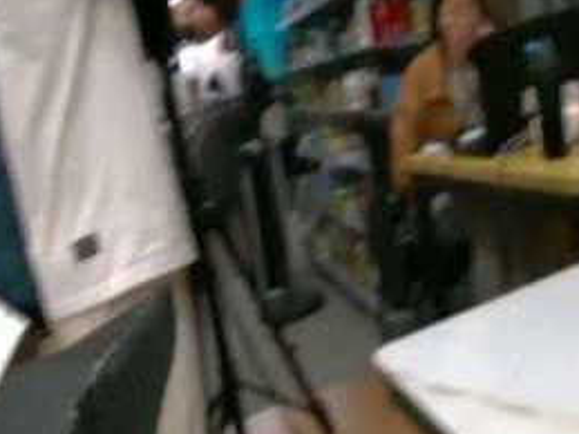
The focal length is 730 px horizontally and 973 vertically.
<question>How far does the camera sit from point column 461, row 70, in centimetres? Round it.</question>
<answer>Approximately 239 centimetres.</answer>
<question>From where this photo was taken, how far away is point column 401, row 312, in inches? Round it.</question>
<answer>Approximately 102 inches.</answer>
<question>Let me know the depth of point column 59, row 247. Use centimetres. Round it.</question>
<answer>Approximately 127 centimetres.</answer>
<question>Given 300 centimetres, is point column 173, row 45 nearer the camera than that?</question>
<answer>Yes.</answer>
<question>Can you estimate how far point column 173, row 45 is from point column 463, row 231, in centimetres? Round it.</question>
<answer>Approximately 136 centimetres.</answer>
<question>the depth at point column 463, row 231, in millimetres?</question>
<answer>Approximately 2434 millimetres.</answer>
